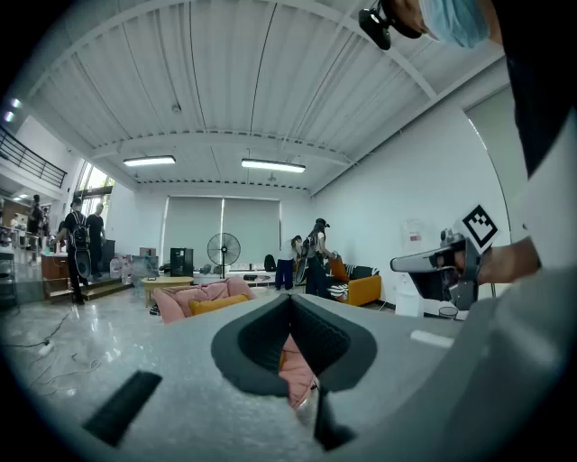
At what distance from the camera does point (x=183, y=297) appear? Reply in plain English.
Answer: It's roughly 0.60 metres from the lens.
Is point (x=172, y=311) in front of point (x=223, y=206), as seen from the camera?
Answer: yes
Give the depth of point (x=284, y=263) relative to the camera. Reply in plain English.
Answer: 3.21 metres from the camera.
